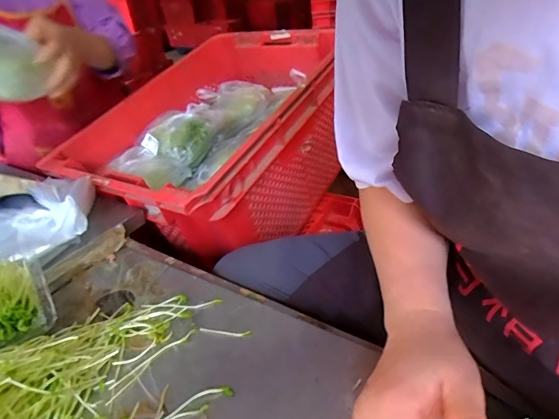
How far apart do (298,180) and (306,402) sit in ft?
1.788

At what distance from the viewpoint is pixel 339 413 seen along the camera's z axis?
1.089 feet

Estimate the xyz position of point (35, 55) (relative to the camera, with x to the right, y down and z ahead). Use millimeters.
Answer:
(-368, -232, 579)

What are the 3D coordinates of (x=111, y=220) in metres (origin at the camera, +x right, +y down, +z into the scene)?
(-0.262, 0.018, 0.599)

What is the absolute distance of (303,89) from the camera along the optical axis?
717mm

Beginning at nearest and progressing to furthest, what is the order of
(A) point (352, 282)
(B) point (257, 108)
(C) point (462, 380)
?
(C) point (462, 380) → (A) point (352, 282) → (B) point (257, 108)

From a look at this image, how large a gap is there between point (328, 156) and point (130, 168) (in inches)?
17.58

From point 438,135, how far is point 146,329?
14.27 inches

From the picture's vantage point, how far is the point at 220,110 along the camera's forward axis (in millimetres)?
971

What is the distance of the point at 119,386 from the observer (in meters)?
0.372

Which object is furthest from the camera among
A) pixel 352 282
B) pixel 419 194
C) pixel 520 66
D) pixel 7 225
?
pixel 7 225

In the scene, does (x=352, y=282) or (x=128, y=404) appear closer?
(x=128, y=404)

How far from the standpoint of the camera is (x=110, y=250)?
0.553m

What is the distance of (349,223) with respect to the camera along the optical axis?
0.929m

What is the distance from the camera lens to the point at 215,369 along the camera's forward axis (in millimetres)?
375

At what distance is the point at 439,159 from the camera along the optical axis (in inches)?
8.81

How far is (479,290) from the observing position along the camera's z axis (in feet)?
1.007

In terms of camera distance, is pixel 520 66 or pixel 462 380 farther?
pixel 462 380

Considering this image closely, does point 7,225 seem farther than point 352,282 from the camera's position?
Yes

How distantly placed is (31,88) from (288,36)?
1.968ft

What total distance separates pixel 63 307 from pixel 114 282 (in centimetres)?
6.3

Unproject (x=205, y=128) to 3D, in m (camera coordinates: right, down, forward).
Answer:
(-0.163, -0.179, 0.844)

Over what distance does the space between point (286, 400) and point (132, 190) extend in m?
0.412
